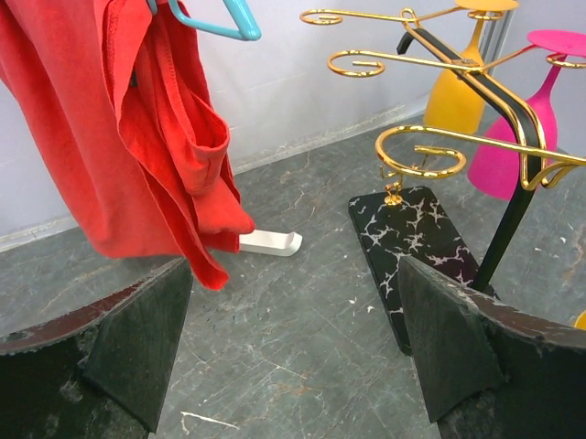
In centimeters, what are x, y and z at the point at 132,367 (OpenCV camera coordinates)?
(-4.5, 4.0, 9.6)

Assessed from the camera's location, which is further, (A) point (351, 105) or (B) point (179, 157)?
(A) point (351, 105)

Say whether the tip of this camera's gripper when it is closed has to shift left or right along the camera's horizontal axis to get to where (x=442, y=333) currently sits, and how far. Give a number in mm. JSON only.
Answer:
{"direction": "right", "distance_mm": 44}

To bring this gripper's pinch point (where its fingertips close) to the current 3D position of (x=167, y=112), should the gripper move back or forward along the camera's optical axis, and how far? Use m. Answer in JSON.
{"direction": "forward", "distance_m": 0.107}

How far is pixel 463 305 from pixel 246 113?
1.864 feet

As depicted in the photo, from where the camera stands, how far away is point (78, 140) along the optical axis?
0.34 metres

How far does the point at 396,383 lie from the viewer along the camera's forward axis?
0.40m

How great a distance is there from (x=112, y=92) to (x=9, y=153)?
39.8 cm

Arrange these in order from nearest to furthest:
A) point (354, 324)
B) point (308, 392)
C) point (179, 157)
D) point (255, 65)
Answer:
point (179, 157)
point (308, 392)
point (354, 324)
point (255, 65)

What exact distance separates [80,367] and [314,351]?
38.7 centimetres

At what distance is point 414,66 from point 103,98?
60.8 centimetres

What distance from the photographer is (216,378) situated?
0.42 m

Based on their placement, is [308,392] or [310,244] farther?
[310,244]

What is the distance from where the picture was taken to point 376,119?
29.61 inches

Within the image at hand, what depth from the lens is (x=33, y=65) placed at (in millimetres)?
314

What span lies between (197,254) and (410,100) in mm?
610

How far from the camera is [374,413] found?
1.249 feet

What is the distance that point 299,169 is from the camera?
672 mm

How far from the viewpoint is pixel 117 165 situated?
0.35 m

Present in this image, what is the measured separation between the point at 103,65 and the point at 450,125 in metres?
0.46

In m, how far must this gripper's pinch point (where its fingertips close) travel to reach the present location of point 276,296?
0.35

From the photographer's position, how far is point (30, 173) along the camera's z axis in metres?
0.54

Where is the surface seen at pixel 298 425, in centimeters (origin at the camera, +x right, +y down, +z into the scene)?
(-0.1, 22.0, 37.7)

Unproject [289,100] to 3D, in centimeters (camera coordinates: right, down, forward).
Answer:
(-1.6, -20.9, 62.7)

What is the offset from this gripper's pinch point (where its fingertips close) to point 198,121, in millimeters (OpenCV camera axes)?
(-76, -96, 130)

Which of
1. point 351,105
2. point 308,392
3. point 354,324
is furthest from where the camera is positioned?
point 351,105

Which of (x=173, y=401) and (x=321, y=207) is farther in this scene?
(x=321, y=207)
